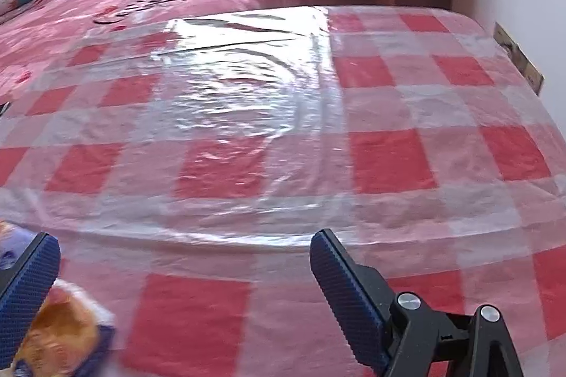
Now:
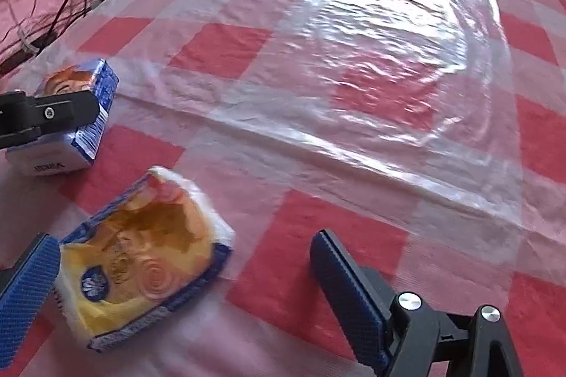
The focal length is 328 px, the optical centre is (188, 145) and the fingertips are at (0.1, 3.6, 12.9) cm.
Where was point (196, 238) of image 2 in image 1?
[83, 324]
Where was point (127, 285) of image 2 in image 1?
[45, 367]
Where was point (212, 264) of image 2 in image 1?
[101, 341]
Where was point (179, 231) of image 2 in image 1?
[71, 322]
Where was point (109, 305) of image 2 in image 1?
out of view
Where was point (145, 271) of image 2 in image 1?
[55, 355]
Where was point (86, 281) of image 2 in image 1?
[17, 371]
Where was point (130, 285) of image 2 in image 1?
[47, 367]
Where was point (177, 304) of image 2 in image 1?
[84, 374]
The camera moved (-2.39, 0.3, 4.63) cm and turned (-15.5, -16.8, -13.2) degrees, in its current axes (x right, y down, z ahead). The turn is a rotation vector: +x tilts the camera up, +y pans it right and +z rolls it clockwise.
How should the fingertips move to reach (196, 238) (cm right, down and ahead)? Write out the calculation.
In image 1: (83, 324)
Lens distortion: too large to triangulate
Depth ≈ 12.1 cm
Right of the camera = (x - centre x) * depth / focal length = (196 - 188) * 12.1 / 328 = 0.3 cm
Down from the camera = (y - centre y) * depth / focal length = (238 - 145) * 12.1 / 328 = 3.4 cm
From the fingertips = (right, down, depth) - fingertips = (0.3, 3.4, 12.1) - (0.1, 3.6, 12.9) = (0.2, -0.2, -0.8) cm
If I closed now, would that point be between the fingertips? yes
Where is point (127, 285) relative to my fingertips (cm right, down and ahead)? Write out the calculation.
In image 1: (45, 367)
Lens distortion: too large to triangulate
Depth ≈ 11.6 cm
Right of the camera ≈ -2.3 cm
Down from the camera ≈ 5.3 cm
From the fingertips = (right, down, depth) - fingertips = (-2.3, 5.3, 11.6) - (0.1, 3.6, 12.9) = (-2.4, 1.7, -1.3) cm
If I closed now, would that point be between the fingertips? maybe
